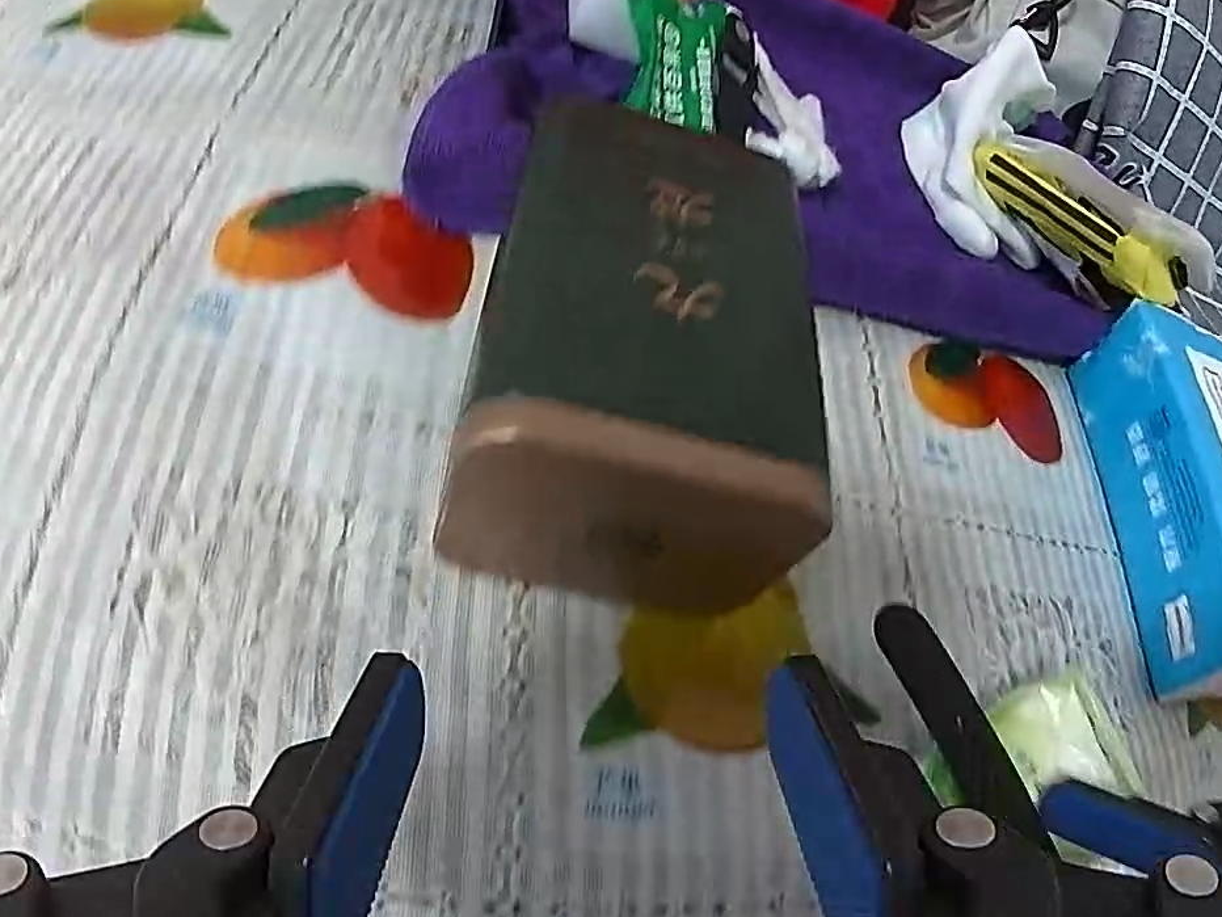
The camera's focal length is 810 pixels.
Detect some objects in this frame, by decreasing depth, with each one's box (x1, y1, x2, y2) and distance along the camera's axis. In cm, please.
1. white glove: [901, 28, 1054, 269]; 35.3 cm
2. dark green box: [435, 98, 831, 613]; 15.8 cm

